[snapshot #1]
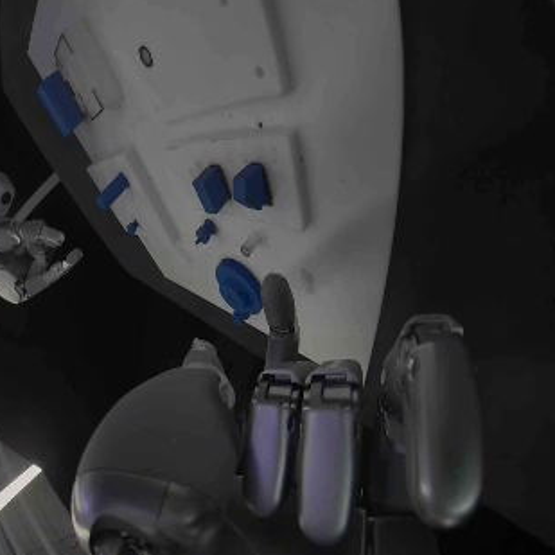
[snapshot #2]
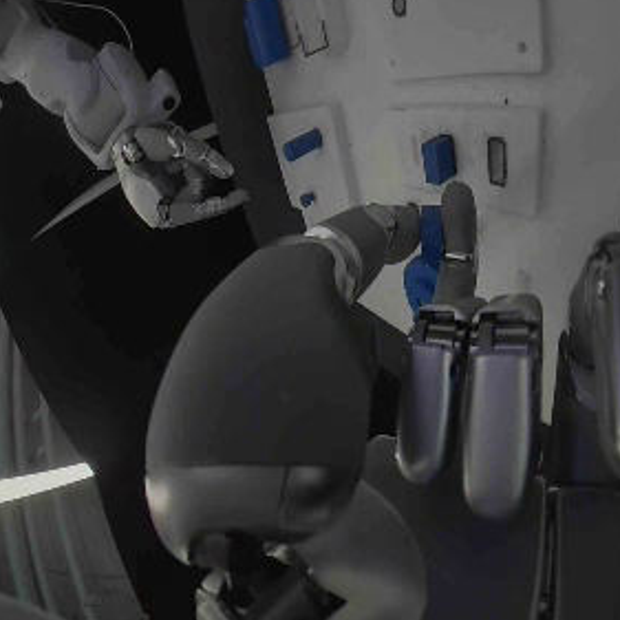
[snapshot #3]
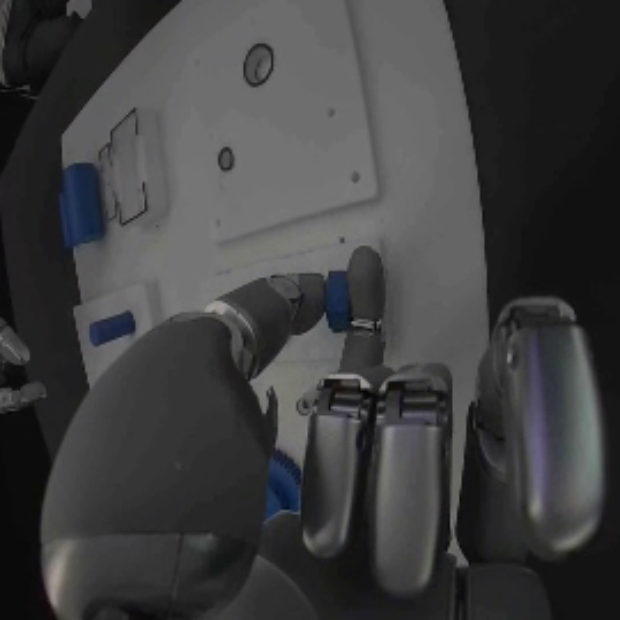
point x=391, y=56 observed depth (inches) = 5.7
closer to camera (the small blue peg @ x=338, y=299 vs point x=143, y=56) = small blue peg @ x=338, y=299
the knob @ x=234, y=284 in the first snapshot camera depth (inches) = 9.7
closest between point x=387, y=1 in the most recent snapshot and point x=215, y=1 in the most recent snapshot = point x=387, y=1 in the most recent snapshot
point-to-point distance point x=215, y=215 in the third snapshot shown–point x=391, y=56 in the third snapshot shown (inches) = 5.1
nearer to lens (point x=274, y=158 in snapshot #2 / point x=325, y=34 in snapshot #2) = point x=325, y=34 in snapshot #2
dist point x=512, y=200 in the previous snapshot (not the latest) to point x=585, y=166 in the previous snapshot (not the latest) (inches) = 1.8
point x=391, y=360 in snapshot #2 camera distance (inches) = 16.0
